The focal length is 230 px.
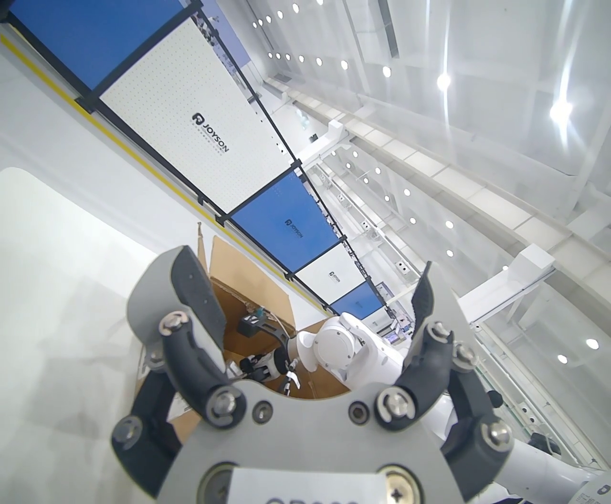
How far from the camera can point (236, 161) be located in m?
2.321

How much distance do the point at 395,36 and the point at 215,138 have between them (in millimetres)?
8473

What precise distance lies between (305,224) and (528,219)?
26.070 ft

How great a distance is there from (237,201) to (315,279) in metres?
2.027

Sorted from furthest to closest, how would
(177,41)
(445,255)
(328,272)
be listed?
1. (445,255)
2. (328,272)
3. (177,41)

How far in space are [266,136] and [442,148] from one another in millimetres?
8516

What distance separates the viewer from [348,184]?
10.553 metres

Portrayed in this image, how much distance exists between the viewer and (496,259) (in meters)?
7.915

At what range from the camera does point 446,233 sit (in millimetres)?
9158

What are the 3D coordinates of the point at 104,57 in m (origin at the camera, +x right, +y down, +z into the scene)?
(-1.529, -1.436, 1.508)

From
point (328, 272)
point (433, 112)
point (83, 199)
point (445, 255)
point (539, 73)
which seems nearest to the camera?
point (83, 199)

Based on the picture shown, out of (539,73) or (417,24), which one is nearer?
(539,73)

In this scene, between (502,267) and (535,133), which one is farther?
(502,267)

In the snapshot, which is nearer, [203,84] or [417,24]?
[203,84]

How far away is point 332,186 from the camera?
33.128ft

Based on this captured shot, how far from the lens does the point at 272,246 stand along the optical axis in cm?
321.5

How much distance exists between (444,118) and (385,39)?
332.5 cm

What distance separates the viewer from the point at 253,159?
93.24 inches

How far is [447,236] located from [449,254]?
766 millimetres

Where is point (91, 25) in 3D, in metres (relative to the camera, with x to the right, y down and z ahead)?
(-1.543, -1.588, 1.364)

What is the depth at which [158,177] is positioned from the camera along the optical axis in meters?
1.989

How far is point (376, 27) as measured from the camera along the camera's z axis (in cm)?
705.2

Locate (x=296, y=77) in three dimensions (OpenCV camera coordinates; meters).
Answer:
(-0.719, -8.244, 10.433)
